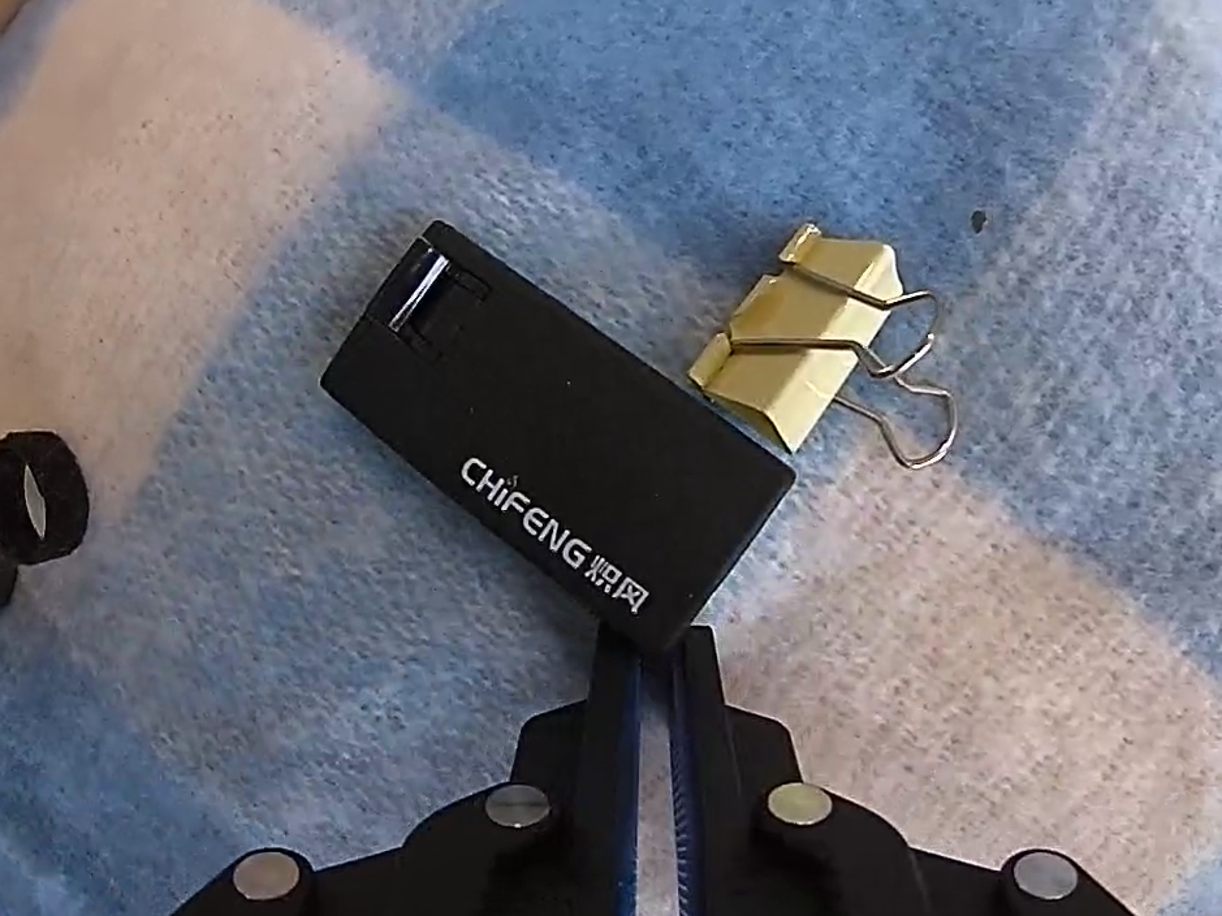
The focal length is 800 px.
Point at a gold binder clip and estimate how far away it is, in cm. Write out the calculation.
Location: (786, 349)
Opposite edges: (753, 289), (955, 431)
Size in the image = √((955 − 753)² + (431 − 289)²) = 247 px
True size ≈ 3.8 cm
Depth = focal length × true size / size in the image = 800 × 3.8 / 247 = 12.3 cm
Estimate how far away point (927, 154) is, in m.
0.119
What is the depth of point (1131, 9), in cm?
11.3
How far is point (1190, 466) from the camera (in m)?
0.108
